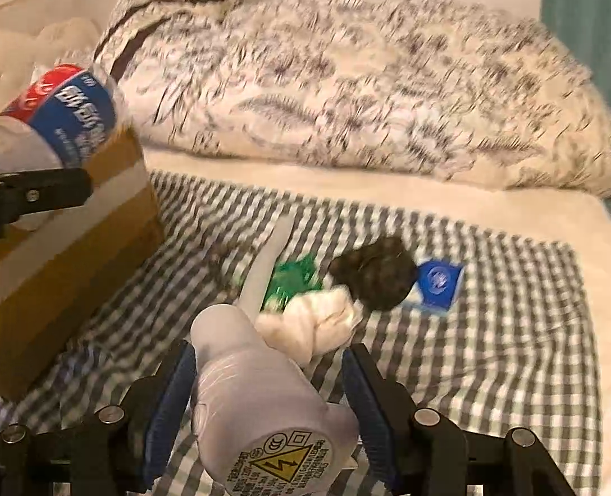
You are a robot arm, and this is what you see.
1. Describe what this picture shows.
A gripper is around a pale plastic appliance with a warning label, above a checkered cloth holding several small items, with a cardboard box to the left and floral bedding behind.
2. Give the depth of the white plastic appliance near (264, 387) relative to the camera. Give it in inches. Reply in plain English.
Seen from the camera, the white plastic appliance near (264, 387) lies at a depth of 3.7 inches.
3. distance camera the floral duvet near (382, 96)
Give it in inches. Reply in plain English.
The distance from the camera to the floral duvet near (382, 96) comes out to 18.4 inches.
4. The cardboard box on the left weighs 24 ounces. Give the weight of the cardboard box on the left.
The cardboard box on the left weighs 24 ounces.
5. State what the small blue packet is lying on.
The small blue packet is lying on a checkered cloth.
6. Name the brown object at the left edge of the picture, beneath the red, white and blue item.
A cardboard box
